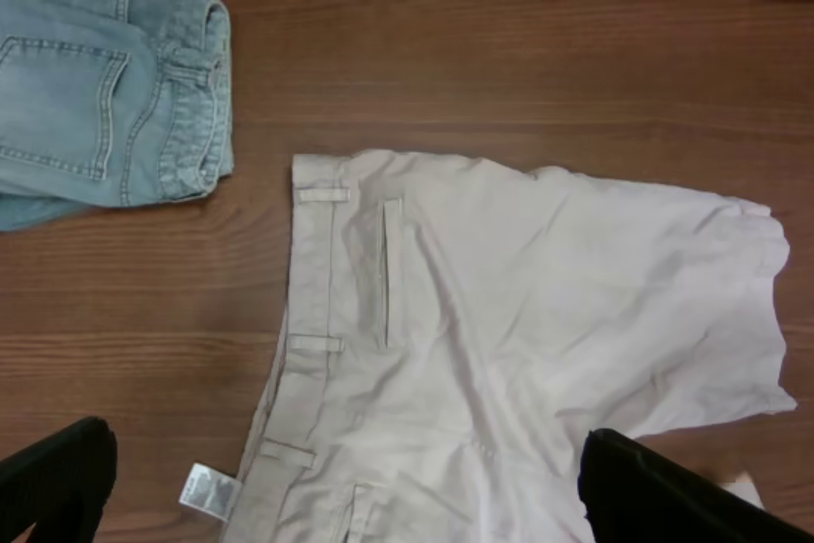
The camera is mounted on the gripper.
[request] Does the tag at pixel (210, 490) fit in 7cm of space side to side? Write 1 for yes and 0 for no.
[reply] 1
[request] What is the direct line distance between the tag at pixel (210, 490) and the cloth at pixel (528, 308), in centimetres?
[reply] 35.3
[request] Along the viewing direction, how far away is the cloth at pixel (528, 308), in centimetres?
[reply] 49.7
